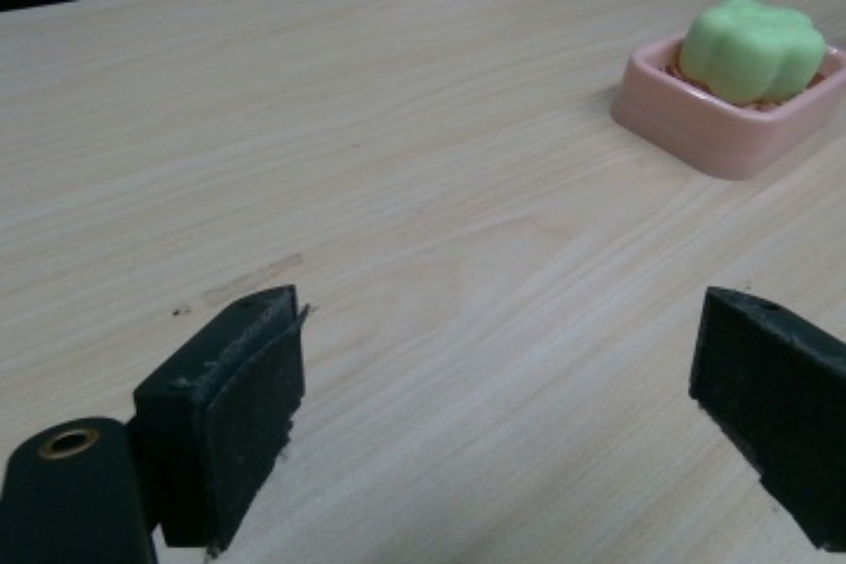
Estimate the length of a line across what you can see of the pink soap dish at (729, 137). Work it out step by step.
True size ≈ 11.7 cm
Edge pixels: (614, 100), (828, 117)
Apparent size = √((828 − 614)² + (117 − 100)²) = 215 px
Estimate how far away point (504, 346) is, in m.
0.183
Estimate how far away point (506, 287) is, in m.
0.201
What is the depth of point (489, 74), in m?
0.311
